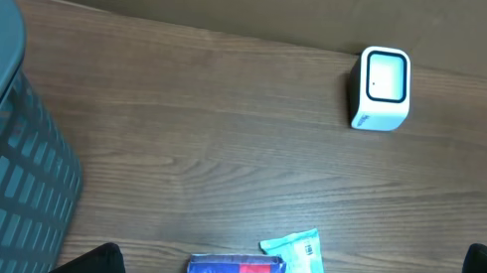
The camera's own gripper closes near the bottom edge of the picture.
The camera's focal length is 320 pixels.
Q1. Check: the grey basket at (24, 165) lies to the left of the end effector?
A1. yep

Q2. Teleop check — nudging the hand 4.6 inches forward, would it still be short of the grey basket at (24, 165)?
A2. yep

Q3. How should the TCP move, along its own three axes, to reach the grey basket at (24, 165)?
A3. left by 9.3 inches, then down by 2.6 inches, then forward by 7.0 inches

